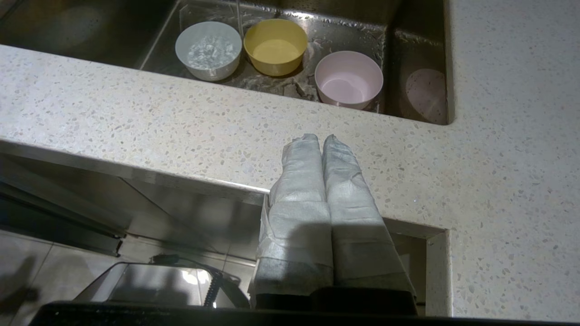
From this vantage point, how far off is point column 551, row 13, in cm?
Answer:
Approximately 35.0 cm
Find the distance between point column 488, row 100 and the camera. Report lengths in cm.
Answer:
Approximately 28.9 cm
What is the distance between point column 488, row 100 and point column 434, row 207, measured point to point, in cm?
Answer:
Approximately 13.7 cm
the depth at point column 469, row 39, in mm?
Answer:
Approximately 327 mm
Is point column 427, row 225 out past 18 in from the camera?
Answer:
No
